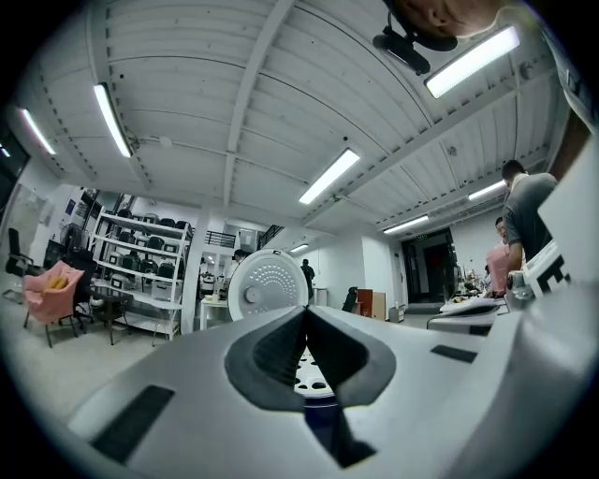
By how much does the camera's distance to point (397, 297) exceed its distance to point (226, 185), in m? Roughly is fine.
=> 1.4
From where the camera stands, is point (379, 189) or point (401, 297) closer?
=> point (379, 189)
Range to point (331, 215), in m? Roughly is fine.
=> 3.5
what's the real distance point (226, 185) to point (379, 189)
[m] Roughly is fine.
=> 2.8
